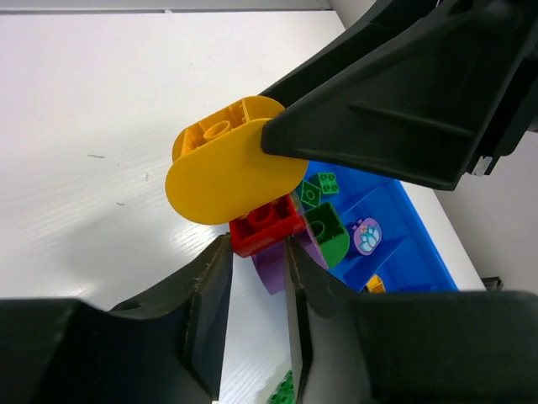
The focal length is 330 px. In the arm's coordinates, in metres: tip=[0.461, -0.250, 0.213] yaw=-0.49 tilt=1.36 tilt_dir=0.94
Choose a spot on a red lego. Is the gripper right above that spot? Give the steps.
Red lego: at (275, 220)
Spot straight below the gripper: (257, 243)
Offset right in the image ≈ 0.004 m
Offset up in the image ≈ 0.008 m
Image right, in the arm's axes = (cos(yaw), sin(yaw)) = (cos(-0.49), sin(-0.49)) = (0.882, -0.471)
Image up, in the arm's axes = (-sin(yaw), cos(yaw)) = (0.471, 0.882)
Move = offset right · image right + offset up · image up = 0.004 · (0.882, -0.471) + 0.008 · (0.471, 0.882) = (0.007, 0.005) m
Goal = tip + move = (0.461, -0.250) + (0.007, 0.005) = (0.468, -0.245) m
Distance to move = √(0.007² + 0.005²) = 0.009 m
Lined up (within 0.02 m)? 0.009 < 0.02, so yes
